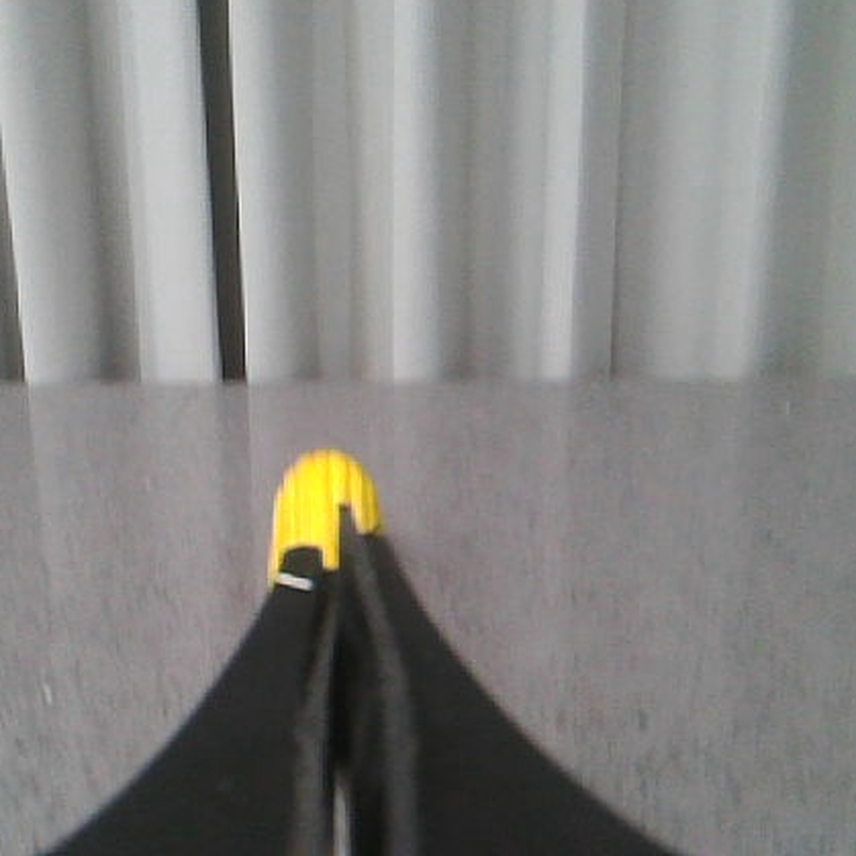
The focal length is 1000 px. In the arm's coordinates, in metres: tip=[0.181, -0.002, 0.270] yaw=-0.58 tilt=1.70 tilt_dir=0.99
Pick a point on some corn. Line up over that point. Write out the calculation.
Corn: pixel (323, 495)
Going straight down, the gripper lands: below the image
Gap right in the image ≈ -0.013 m
Gap up in the image ≈ 0.310 m
Image right, in the arm's axes = (cos(yaw), sin(yaw)) = (cos(-0.58), sin(-0.58)) = (0.836, -0.548)
Image up, in the arm's axes = (-sin(yaw), cos(yaw)) = (0.548, 0.836)
Move = gap right · image right + gap up · image up = -0.013 · (0.836, -0.548) + 0.310 · (0.548, 0.836) = (0.159, 0.266) m
Target = tip + move = (0.181, -0.002) + (0.159, 0.266) = (0.340, 0.264) m
Length of the move = √(0.159² + 0.266²) = 0.310 m
Already lined up (within 0.02 m)? 0.310 ≥ 0.02, so no
